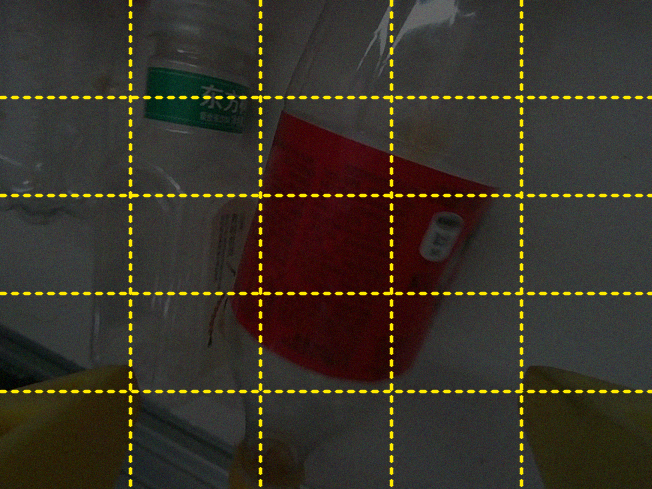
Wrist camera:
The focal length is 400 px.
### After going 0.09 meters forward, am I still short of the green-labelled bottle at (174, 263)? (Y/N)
N

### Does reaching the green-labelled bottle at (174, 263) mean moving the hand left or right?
left

